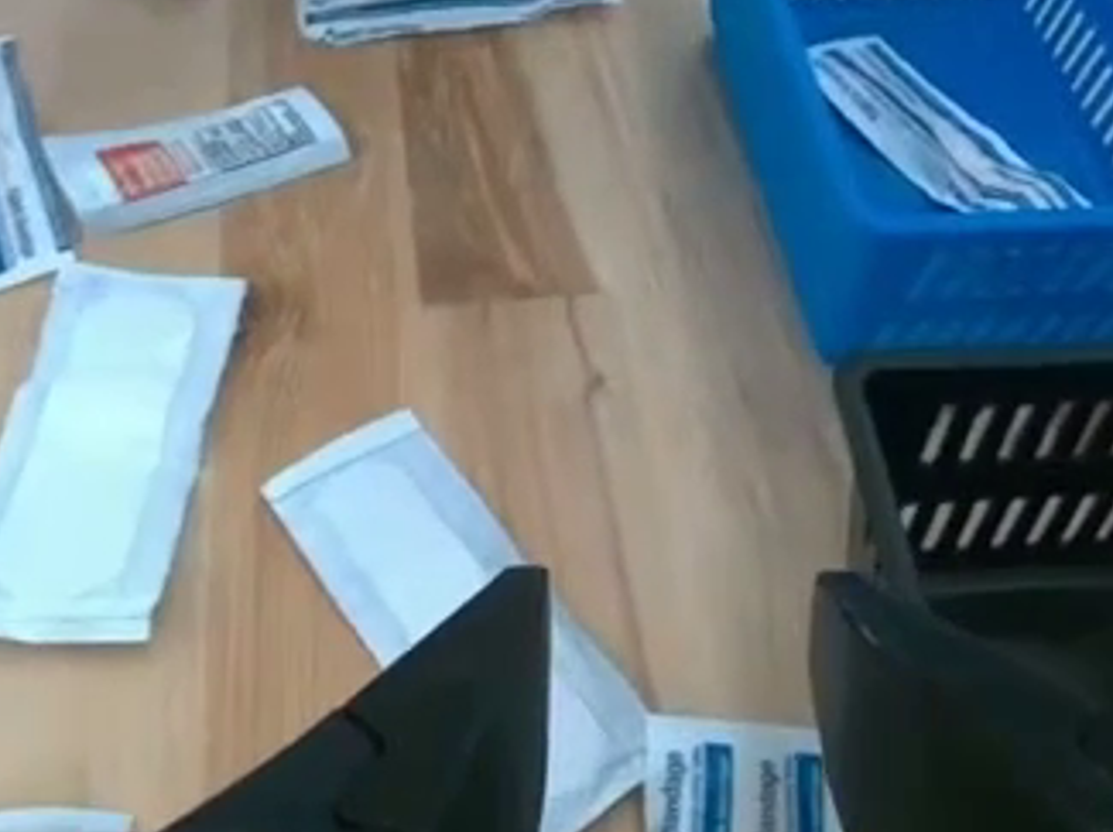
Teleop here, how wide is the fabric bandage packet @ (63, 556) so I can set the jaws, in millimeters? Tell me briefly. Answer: The width of the fabric bandage packet @ (63, 556) is 40 millimeters.
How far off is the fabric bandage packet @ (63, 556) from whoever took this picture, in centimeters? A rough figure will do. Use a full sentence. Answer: Measured from the camera, the fabric bandage packet @ (63, 556) is 20 centimeters away.
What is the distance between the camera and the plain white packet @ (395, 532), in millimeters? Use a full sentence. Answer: The plain white packet @ (395, 532) appears at a camera distance of 209 millimeters.
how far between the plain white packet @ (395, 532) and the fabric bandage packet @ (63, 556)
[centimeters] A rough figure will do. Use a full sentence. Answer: A straight line from the plain white packet @ (395, 532) to the fabric bandage packet @ (63, 556) would be 6 centimeters long.
